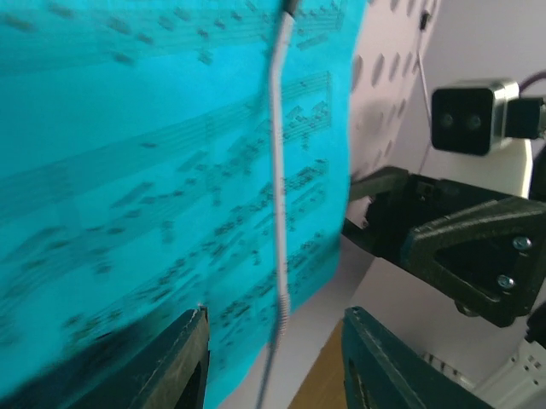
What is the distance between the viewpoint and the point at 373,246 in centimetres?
23.1

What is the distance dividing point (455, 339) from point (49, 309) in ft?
3.06

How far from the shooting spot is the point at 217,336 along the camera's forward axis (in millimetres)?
131

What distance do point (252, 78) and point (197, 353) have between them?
7.7 cm

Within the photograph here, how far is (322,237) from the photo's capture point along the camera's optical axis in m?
0.17

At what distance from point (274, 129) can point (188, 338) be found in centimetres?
6.8

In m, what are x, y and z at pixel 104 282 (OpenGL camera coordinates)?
(-0.038, -0.017, -0.076)

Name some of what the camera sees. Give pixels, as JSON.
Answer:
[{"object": "wire", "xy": [276, 169]}]

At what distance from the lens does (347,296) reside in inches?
9.58

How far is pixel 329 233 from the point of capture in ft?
0.59

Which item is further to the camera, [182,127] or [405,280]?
[405,280]

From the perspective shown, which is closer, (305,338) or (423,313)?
(305,338)

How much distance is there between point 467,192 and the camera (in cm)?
19.8

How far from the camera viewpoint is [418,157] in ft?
2.18

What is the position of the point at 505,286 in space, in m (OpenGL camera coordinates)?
(0.117, -0.039, -0.165)

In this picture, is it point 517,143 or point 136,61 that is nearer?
point 136,61

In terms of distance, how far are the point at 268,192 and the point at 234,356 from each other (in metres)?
0.08

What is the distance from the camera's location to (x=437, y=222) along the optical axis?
153 mm
